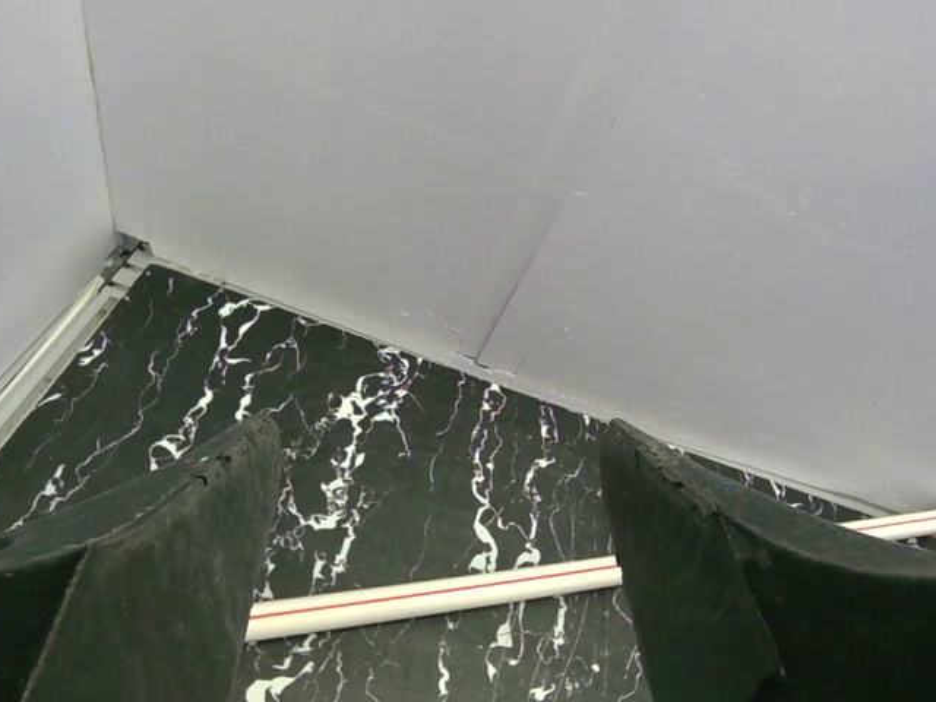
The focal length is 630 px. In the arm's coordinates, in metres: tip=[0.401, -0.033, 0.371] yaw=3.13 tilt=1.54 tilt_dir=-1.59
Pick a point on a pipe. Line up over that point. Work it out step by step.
Pipe: at (357, 607)
Going straight down, the gripper lands: below the picture
Gap right in the picture ≈ 0.037 m
Gap up in the picture ≈ 0.061 m
Picture right, in the arm's axes = (cos(yaw), sin(yaw)) = (cos(3.13), sin(3.13)) = (-1.000, 0.012)
Picture up, in the arm's axes = (-sin(yaw), cos(yaw)) = (-0.012, -1.000)
Move = gap right · picture right + gap up · picture up = 0.037 · (-1.000, 0.012) + 0.061 · (-0.012, -1.000) = (-0.038, -0.061) m
Target = tip + move = (0.401, -0.033) + (-0.038, -0.061) = (0.363, -0.094) m
Distance to move = √((-0.038)² + (-0.061)²) = 0.072 m
Already lined up (within 0.02 m)? 0.072 ≥ 0.02, so no
